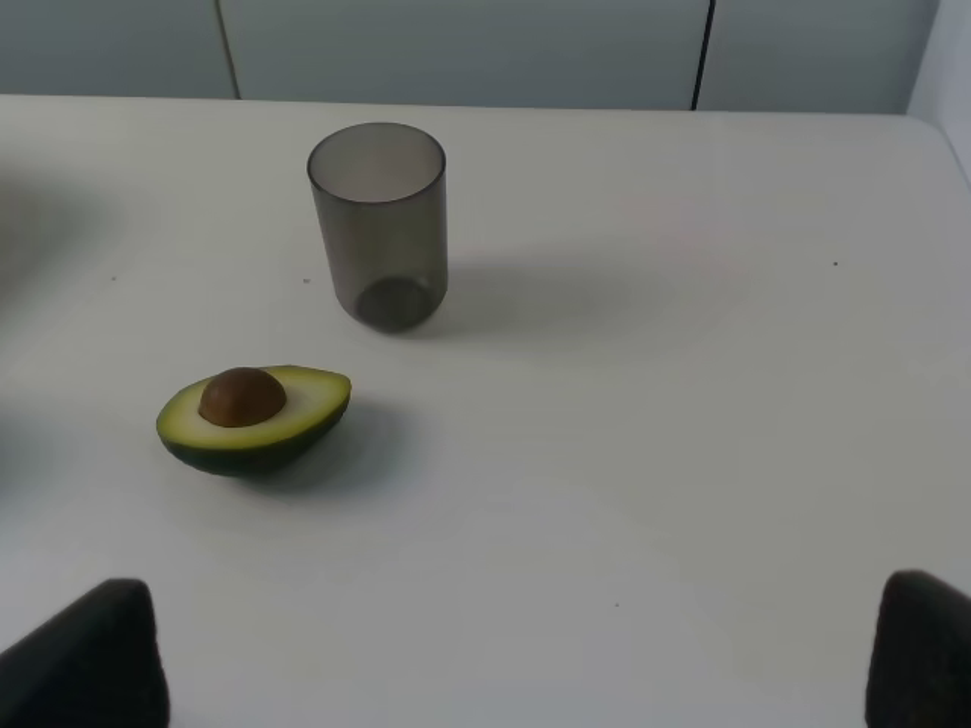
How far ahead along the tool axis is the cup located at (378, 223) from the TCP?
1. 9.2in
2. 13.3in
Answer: 2
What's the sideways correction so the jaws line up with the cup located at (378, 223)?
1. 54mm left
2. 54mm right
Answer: 1
